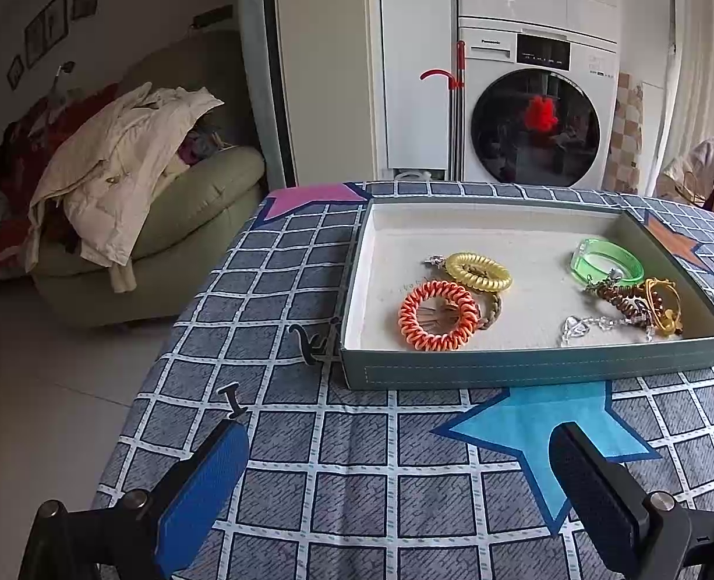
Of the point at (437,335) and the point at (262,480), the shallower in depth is the point at (262,480).
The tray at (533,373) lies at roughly 7.4 in from the camera.
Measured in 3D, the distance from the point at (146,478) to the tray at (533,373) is 9.7 in.
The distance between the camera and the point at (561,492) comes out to 5.5 in.
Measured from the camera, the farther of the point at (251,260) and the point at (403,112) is the point at (403,112).
